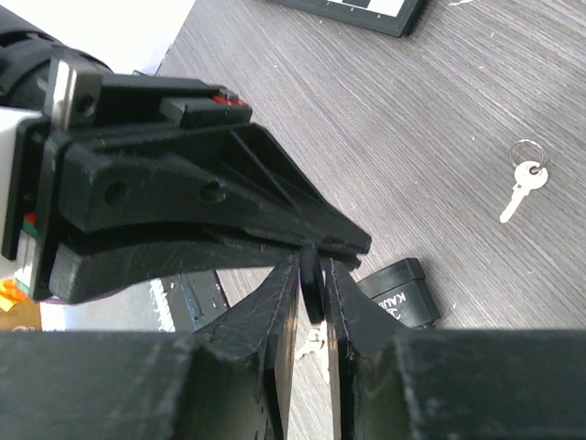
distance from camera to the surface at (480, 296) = 26.3 cm
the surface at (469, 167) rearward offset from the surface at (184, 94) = 12.0 cm
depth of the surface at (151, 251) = 13.9 cm
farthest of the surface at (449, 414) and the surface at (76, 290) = the surface at (76, 290)
